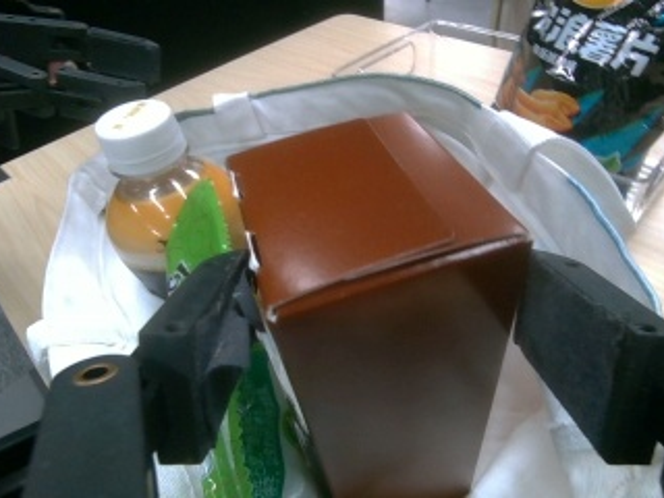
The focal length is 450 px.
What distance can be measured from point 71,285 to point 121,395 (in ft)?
0.620

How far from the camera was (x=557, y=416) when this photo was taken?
0.481ft

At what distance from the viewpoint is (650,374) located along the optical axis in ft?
0.216

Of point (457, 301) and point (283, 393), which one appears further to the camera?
point (283, 393)

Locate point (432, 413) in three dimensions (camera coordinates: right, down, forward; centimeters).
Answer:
(2.4, 4.0, 10.8)

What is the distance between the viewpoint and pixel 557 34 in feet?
0.958

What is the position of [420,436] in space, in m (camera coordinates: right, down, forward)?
(0.023, 0.049, 0.116)

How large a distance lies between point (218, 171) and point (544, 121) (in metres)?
0.239

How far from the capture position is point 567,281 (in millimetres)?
79

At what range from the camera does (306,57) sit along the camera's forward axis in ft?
1.995

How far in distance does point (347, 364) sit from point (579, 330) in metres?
0.041

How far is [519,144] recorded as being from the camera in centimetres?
17.1

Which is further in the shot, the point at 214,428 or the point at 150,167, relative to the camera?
the point at 150,167

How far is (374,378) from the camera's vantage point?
8.9 centimetres

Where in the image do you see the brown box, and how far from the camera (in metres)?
(376,301), 0.077 metres

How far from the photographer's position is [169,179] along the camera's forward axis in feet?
0.593

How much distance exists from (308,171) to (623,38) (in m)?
0.271

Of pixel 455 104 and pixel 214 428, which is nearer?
pixel 214 428
